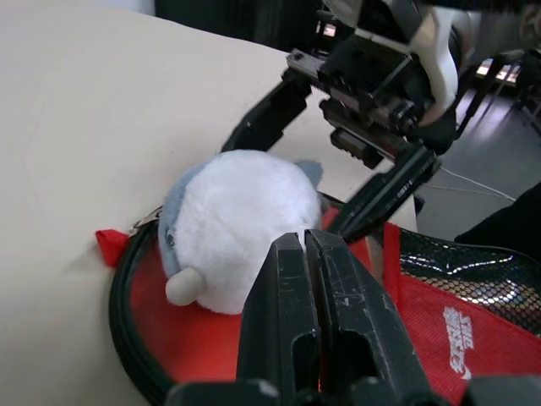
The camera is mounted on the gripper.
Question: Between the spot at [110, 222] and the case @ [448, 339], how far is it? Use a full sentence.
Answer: Measured point to point, the case @ [448, 339] and the spot at [110, 222] are 0.214 m apart.

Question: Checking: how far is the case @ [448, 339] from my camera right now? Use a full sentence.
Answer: The case @ [448, 339] sits 0.176 m from the camera.

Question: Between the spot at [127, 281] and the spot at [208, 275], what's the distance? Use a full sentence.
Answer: Measured in 3D, the distance from the spot at [127, 281] to the spot at [208, 275] is 0.063 m.

